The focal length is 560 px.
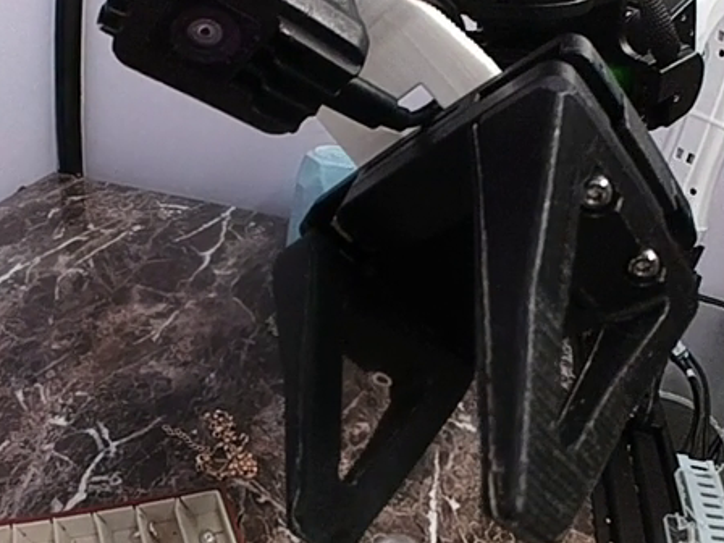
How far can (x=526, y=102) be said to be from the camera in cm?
10.2

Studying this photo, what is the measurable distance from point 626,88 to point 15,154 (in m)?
0.760

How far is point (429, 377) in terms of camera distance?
0.152 meters

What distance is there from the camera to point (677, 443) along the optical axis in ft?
1.337

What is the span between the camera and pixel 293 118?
0.127m

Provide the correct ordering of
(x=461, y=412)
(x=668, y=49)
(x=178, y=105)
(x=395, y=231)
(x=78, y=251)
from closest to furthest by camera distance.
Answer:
(x=395, y=231) < (x=668, y=49) < (x=461, y=412) < (x=78, y=251) < (x=178, y=105)

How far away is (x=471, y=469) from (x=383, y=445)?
0.261 meters

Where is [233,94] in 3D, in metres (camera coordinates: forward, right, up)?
(0.121, -0.029, 0.041)

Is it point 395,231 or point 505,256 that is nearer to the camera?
point 505,256

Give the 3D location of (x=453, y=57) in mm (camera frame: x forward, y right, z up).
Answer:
(141, 24, 58)

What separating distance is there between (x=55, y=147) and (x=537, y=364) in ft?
2.819

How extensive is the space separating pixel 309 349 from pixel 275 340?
34.1cm

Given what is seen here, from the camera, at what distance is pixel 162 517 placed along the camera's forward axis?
27.7 cm

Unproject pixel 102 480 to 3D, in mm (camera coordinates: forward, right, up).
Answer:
(305, -164, -129)

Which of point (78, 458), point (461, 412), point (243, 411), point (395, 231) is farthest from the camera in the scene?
point (461, 412)

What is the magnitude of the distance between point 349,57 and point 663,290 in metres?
0.085

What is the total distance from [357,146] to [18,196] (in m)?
0.660

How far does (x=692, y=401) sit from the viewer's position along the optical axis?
45.9 cm

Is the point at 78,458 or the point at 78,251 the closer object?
the point at 78,458

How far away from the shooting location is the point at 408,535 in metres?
0.309

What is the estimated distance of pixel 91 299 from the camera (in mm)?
466

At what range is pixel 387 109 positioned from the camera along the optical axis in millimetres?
138

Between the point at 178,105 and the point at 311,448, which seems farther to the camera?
the point at 178,105
